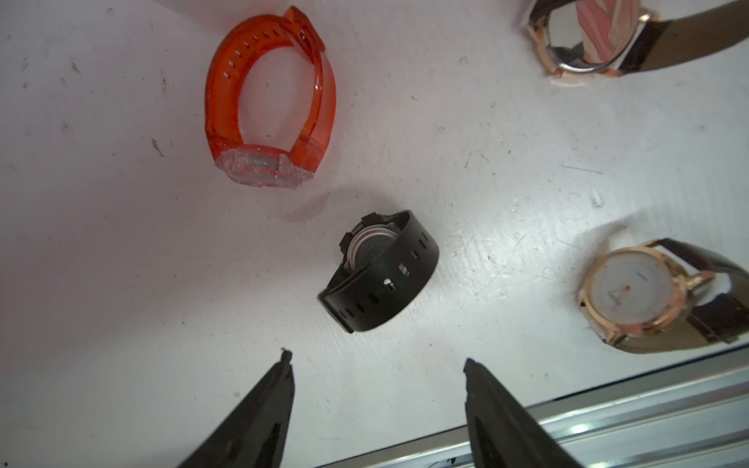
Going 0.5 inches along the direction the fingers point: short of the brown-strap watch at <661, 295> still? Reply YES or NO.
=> YES.
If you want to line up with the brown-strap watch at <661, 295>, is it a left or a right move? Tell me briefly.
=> Hmm, right.
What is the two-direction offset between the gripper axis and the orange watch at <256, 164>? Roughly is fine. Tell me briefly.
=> Shift it 2 inches to the left and 2 inches up.
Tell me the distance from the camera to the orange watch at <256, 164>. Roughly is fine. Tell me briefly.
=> Approximately 5 inches.
